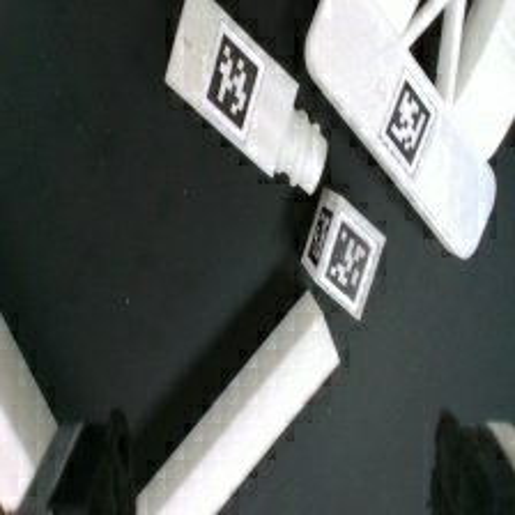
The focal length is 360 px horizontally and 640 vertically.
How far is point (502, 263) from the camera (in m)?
0.250
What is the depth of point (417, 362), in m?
0.249
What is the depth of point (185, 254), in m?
0.218
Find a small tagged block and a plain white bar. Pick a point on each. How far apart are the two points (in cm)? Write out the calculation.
Small tagged block: pixel (341, 254), depth ≈ 20.1 cm
Plain white bar: pixel (244, 421), depth ≈ 20.4 cm
Offset in the image plane ≈ 7.5 cm
Depth offset = 20.4 - 20.1 = 0.3 cm
Distance = sqrt(offset in the image plane^2 + depth offset^2) = sqrt(7.5^2 + 0.3^2) = 7.5 cm
